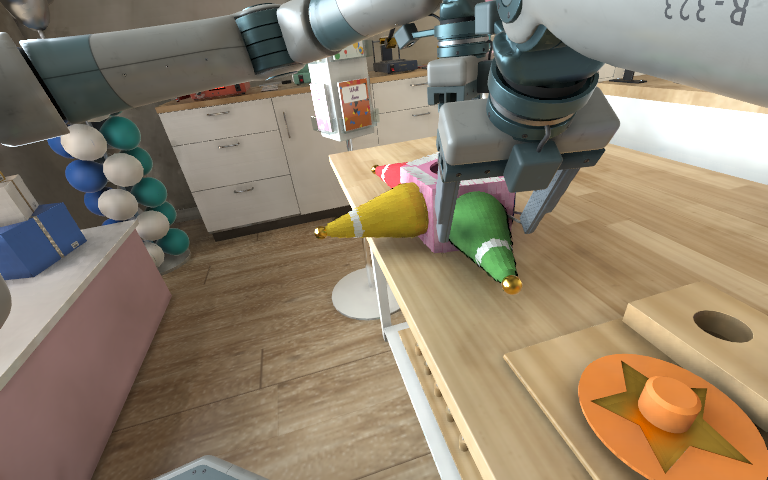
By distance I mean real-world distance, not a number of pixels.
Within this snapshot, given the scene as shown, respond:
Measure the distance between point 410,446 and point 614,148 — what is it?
98.2cm

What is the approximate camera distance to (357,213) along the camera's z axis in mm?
468

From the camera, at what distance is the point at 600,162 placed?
72.6 cm

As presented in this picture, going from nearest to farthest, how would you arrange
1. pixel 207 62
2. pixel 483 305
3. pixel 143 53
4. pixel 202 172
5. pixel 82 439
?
pixel 483 305, pixel 143 53, pixel 207 62, pixel 82 439, pixel 202 172

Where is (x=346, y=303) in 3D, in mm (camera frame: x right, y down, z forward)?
(-176, 298, 1576)

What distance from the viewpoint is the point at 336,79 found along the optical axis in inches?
43.25

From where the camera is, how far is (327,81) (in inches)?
43.46

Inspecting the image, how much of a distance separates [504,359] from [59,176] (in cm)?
266.5

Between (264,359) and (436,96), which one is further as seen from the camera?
(264,359)

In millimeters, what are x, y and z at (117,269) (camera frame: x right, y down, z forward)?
(-1102, 122, 1387)

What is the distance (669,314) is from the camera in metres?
0.31

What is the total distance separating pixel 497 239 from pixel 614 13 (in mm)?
272

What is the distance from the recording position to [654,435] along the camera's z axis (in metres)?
0.23

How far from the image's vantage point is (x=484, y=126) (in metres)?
0.25

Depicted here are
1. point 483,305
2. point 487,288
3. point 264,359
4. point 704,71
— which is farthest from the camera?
point 264,359

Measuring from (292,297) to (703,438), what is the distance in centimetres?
161.8

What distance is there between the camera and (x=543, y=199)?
348mm

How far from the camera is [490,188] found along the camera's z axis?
439 mm

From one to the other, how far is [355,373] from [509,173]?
1.15 metres

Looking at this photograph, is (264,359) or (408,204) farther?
(264,359)

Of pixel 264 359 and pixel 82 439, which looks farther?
pixel 264 359

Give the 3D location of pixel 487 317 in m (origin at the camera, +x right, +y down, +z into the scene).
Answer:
(0.113, 0.085, 0.367)

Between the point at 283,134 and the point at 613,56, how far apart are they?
209.9 centimetres
